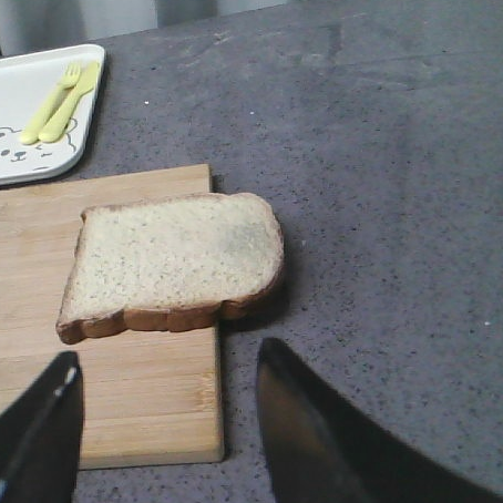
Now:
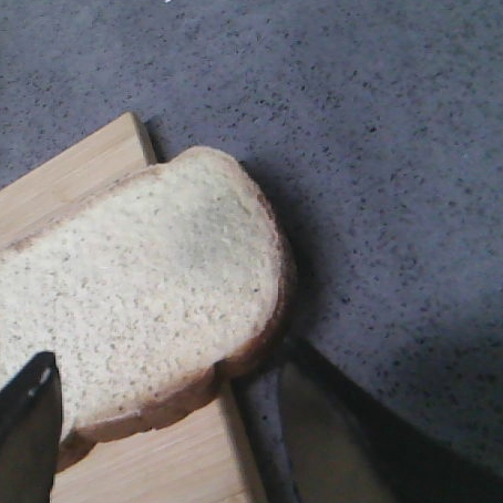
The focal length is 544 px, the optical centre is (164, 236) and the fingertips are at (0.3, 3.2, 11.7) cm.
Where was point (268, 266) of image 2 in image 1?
[271, 264]
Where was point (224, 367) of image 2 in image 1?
[226, 307]
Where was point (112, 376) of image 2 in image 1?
[156, 291]
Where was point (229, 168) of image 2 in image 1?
[265, 211]
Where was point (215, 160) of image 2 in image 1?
[258, 203]
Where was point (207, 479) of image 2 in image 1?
[193, 362]
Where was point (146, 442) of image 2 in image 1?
[160, 337]
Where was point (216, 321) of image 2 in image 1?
[231, 282]
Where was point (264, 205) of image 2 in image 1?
[279, 235]
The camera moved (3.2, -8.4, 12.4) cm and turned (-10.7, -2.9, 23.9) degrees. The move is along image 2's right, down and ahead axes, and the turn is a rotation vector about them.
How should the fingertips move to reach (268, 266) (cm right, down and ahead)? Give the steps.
In image 1: (271, 264)
Lens distortion: small
Without the rotation = (271, 264) rotated by (10.7, 2.9, -23.9) degrees = (282, 112)
Disparity in y = 112 - 266 = -154 px
Pixels from centre = 112 - 236 = -124 px
Depth = (focal length * move down - pixels from centre * move ahead) / disparity = (544 * (-8.4) - (-124) * 12.4) / (-154) = (-4569.6 - (-1537.6)) / (-154) = -3032 / (-154) = 19.7 cm
Right of the camera = (x - centre x) * depth / focal length = (268 - 164) * 19.7 / 544 = 3.8 cm
Down from the camera = (y - centre y) * depth / focal length = (266 - 236) * 19.7 / 544 = 1.1 cm
From the fingertips = (right, down, depth) - fingertips = (3.8, 1.1, 19.7) - (0.3, 3.2, 11.7) = (3.5, -2.1, 8.0) cm
Is that point where the fingertips would close? no
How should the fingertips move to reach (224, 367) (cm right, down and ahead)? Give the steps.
In image 1: (226, 307)
Lens distortion: small
Without the rotation = (226, 307) rotated by (10.7, 2.9, -23.9) degrees = (256, 171)
Disparity in y = 171 - 367 = -196 px
Pixels from centre = 171 - 236 = -65 px
Depth = (focal length * move down - pixels from centre * move ahead) / disparity = (544 * (-8.4) - (-65) * 12.4) / (-196) = (-4569.6 - (-806)) / (-196) = -3763.6 / (-196) = 19.2 cm
Right of the camera = (x - centre x) * depth / focal length = (224 - 164) * 19.2 / 544 = 2.1 cm
Down from the camera = (y - centre y) * depth / focal length = (367 - 236) * 19.2 / 544 = 4.6 cm
From the fingertips = (right, down, depth) - fingertips = (2.1, 4.6, 19.2) - (0.3, 3.2, 11.7) = (1.8, 1.4, 7.5) cm
Is that point where the fingertips would close? no
